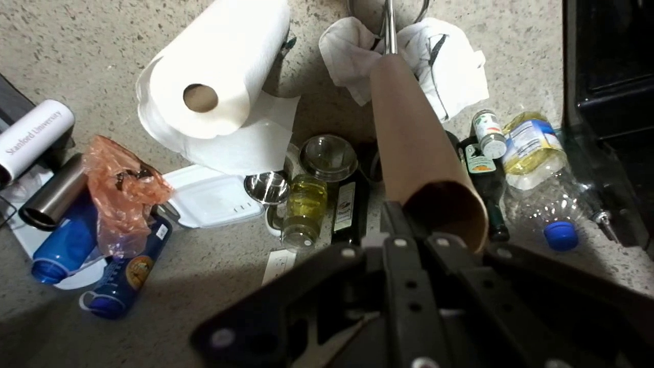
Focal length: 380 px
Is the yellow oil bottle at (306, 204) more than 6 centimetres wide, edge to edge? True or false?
true
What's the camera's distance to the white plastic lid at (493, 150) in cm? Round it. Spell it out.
sixty-seven centimetres
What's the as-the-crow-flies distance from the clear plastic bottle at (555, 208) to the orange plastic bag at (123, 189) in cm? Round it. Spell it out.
ninety centimetres
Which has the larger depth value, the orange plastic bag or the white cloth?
the orange plastic bag
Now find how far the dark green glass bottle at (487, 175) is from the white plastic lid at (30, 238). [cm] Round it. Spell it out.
one hundred twelve centimetres
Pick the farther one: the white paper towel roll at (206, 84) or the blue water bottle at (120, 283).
the blue water bottle
